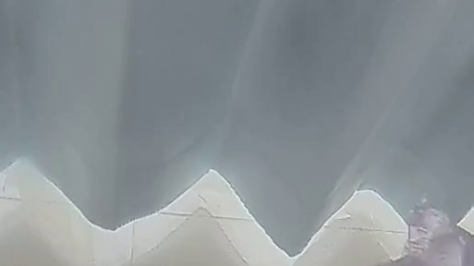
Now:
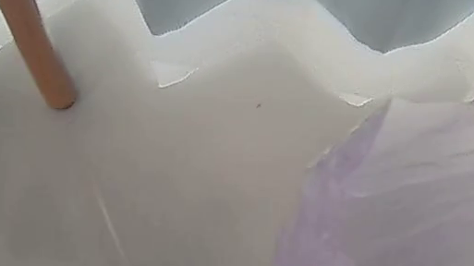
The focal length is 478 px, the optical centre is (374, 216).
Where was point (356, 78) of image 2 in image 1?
[96, 253]
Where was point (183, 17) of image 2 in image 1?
out of view
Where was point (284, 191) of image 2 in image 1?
out of view
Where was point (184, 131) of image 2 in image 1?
out of view
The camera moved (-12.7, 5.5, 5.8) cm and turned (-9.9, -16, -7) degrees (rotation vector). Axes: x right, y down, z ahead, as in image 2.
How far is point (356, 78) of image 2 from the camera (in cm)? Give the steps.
In image 1: (96, 253)
Lens distortion: too large to triangulate
Depth by eye ≈ 44.8 cm
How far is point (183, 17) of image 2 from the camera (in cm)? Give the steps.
In image 1: out of view, so can't triangulate
Depth by eye ≈ 38.1 cm
